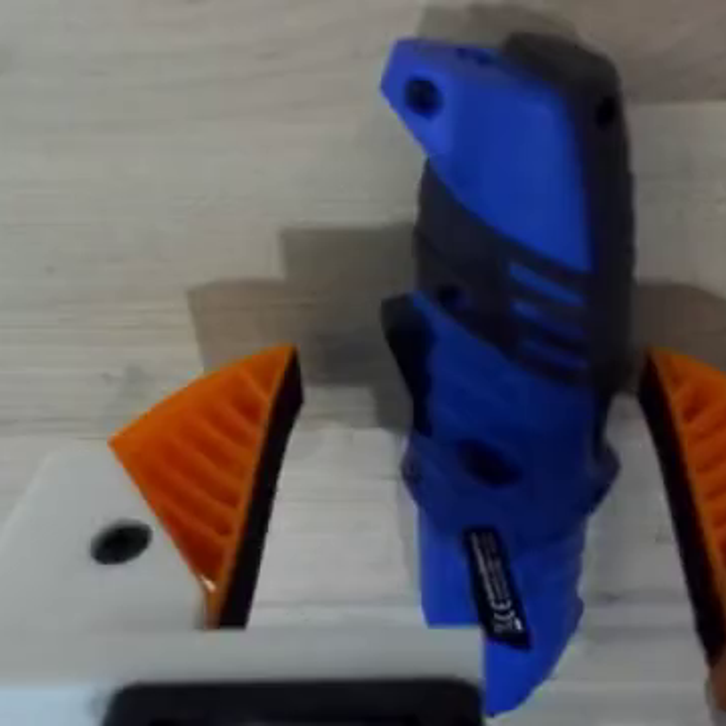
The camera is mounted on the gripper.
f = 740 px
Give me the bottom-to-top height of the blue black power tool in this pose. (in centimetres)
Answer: roughly 4.4 cm
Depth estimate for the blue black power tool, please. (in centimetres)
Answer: roughly 15.9 cm
